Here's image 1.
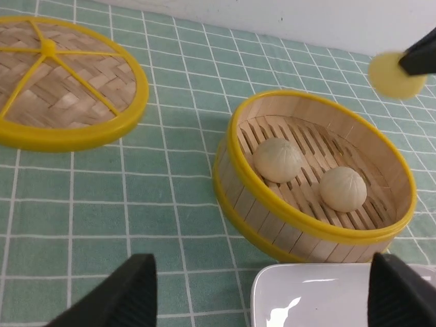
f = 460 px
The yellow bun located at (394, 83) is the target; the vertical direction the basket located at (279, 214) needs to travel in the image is up.
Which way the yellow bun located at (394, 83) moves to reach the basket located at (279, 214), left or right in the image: left.
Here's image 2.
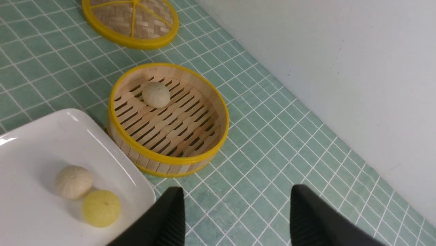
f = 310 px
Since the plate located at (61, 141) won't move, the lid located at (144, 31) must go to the left in the image to meet it.
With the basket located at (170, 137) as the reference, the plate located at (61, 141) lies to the left in the picture.
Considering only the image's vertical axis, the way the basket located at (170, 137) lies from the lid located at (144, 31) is down.
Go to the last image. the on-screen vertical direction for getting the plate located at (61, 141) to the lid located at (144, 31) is up
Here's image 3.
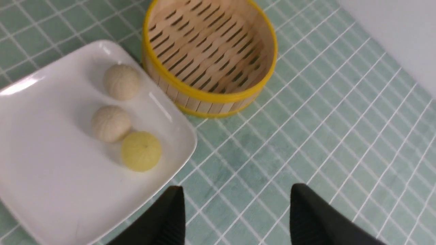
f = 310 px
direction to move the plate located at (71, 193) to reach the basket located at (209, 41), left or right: right
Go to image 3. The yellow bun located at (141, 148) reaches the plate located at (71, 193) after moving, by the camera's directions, 89 millimetres to the left, 59 millimetres down and 7 millimetres back.
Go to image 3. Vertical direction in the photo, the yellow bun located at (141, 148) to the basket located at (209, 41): up.
